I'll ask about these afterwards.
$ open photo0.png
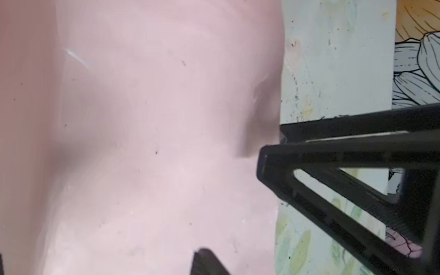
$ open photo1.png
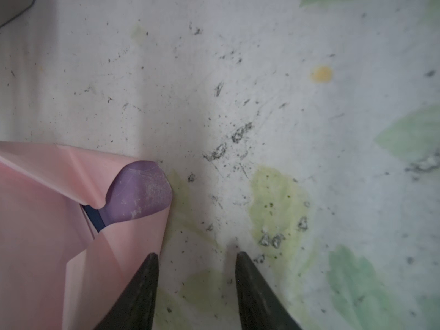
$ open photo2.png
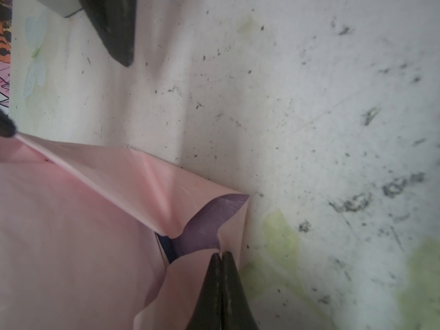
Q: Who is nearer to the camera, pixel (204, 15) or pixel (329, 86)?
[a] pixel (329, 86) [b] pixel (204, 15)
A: a
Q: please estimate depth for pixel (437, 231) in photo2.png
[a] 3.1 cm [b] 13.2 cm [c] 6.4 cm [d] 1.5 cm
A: c
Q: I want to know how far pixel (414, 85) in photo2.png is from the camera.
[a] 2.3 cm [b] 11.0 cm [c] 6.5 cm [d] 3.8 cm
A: c
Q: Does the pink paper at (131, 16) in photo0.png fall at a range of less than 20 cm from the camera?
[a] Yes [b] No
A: a
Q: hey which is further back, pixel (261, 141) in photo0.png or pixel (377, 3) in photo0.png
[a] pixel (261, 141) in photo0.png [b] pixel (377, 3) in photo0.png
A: b
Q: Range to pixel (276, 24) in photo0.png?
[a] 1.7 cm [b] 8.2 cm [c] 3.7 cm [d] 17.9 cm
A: d
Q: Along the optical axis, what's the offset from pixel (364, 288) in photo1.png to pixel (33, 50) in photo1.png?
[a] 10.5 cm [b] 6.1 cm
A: b
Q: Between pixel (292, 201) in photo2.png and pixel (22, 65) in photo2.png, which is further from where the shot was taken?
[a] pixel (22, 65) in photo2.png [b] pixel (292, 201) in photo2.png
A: a
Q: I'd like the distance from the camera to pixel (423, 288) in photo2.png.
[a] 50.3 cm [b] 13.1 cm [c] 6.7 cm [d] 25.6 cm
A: c
